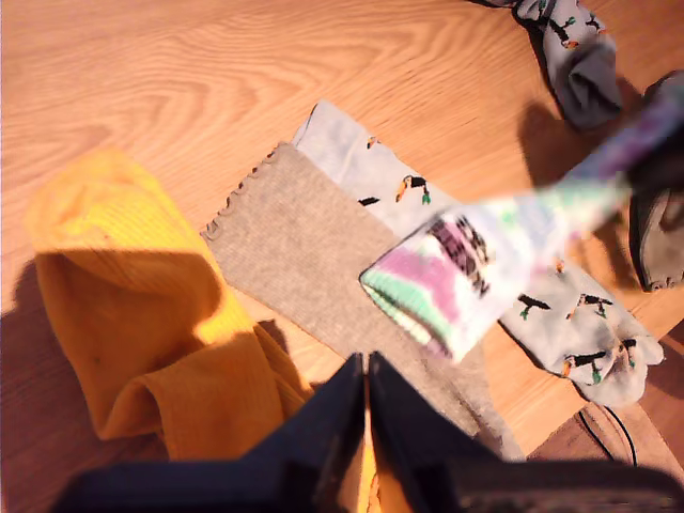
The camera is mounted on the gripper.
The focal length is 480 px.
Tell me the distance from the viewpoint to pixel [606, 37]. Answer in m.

approx. 0.408 m

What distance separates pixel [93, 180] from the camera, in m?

approx. 0.237 m

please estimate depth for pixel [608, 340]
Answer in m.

approx. 0.307 m

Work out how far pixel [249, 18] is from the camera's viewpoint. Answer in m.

approx. 0.321 m

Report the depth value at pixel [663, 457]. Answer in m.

approx. 1.249 m

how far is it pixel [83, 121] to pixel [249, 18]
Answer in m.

approx. 0.128 m

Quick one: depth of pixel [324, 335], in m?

approx. 0.258 m

